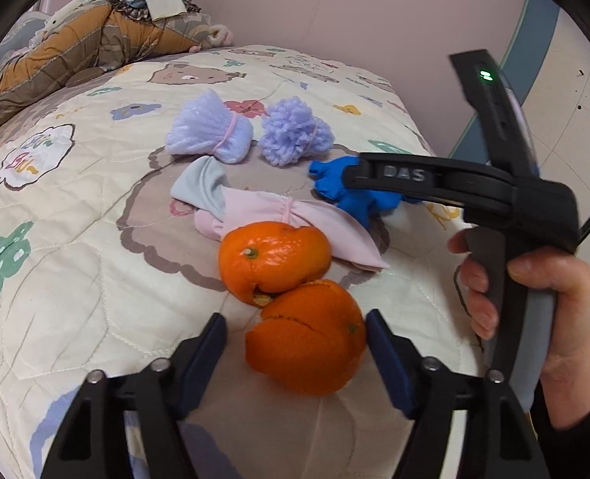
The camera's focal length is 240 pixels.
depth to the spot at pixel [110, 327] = 3.7 in
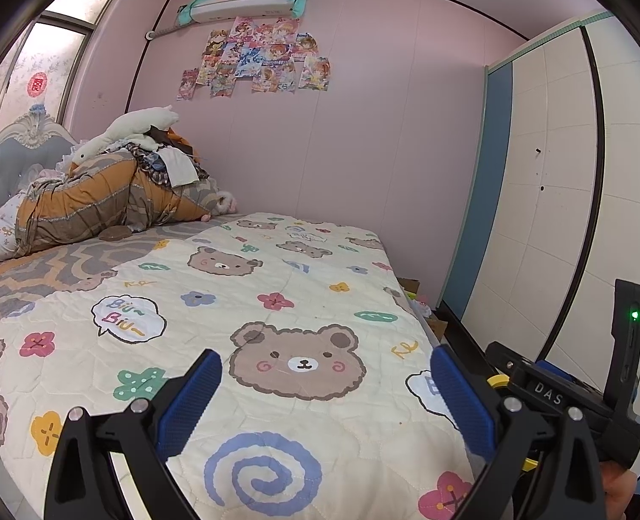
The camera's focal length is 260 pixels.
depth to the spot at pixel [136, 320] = 15.0 in
